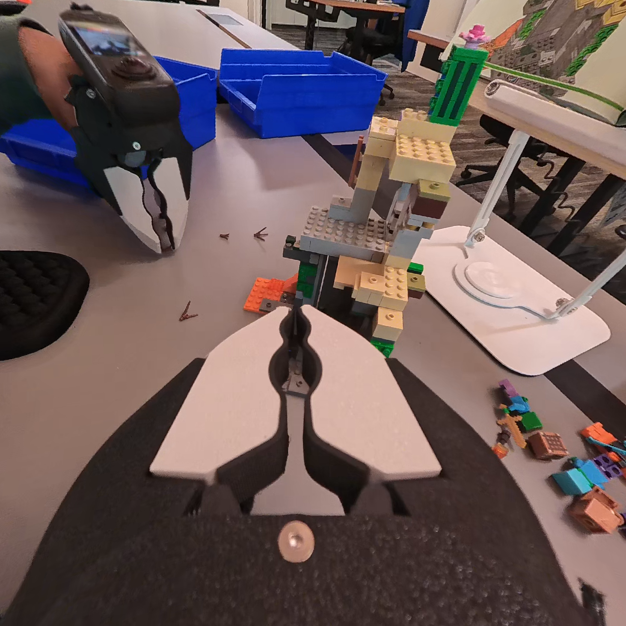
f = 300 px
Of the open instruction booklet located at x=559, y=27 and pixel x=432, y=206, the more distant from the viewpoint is the open instruction booklet located at x=559, y=27.
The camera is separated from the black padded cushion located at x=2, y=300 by 24.6 cm.
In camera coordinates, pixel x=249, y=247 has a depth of 37.4 cm.
